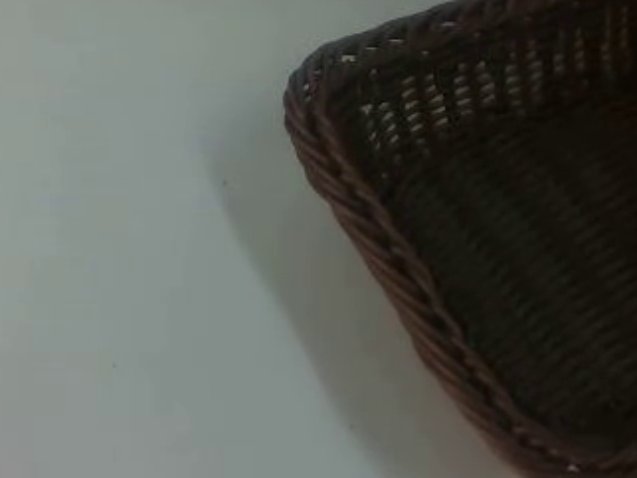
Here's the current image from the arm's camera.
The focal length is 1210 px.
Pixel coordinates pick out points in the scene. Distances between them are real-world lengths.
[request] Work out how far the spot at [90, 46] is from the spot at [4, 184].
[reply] ~79 mm.
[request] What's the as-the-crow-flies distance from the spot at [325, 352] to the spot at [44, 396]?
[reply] ~103 mm.
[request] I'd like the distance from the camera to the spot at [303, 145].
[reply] ~423 mm.
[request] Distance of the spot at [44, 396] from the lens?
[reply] ~423 mm.
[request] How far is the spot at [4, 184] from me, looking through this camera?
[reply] ~470 mm.
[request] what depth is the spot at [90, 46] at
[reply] ~514 mm.
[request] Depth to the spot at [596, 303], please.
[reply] ~458 mm.
